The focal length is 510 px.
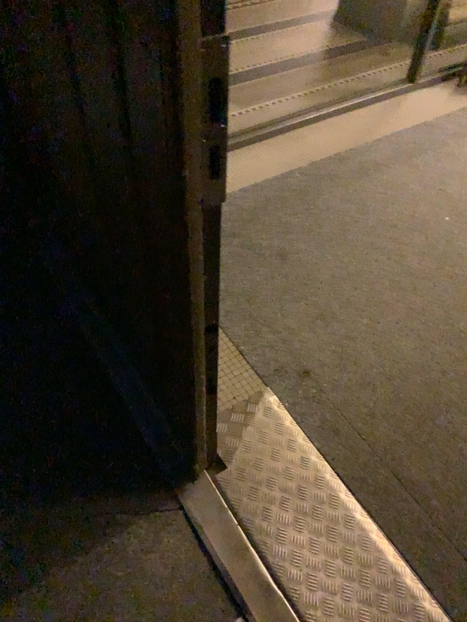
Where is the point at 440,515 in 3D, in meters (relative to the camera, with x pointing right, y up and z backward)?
(0.55, -0.56, -1.38)

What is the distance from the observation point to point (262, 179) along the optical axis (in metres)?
2.33

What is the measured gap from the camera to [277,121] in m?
2.70

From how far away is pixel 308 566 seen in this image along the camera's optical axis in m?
1.25

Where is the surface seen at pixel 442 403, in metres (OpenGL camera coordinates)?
(0.65, -0.31, -1.60)

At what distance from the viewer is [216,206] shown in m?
0.74

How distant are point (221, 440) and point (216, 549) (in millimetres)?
305

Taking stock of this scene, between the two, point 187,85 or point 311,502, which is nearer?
point 187,85

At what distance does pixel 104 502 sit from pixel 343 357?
0.86 metres

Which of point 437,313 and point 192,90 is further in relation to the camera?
point 437,313

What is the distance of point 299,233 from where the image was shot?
2100mm

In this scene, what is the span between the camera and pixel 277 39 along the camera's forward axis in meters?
3.32

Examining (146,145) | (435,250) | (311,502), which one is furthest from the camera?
(435,250)

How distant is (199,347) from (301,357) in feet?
2.65

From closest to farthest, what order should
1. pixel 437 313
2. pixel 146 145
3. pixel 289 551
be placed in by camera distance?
pixel 146 145 < pixel 289 551 < pixel 437 313

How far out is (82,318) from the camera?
1698mm

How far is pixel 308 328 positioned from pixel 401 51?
2464 mm

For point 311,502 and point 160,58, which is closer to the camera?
point 160,58

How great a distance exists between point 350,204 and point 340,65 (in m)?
1.40

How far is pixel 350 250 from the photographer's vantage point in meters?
2.05

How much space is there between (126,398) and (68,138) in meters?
0.75

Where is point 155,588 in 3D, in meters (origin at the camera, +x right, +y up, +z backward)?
(-0.18, -0.65, -1.19)

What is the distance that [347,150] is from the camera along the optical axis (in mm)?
2520
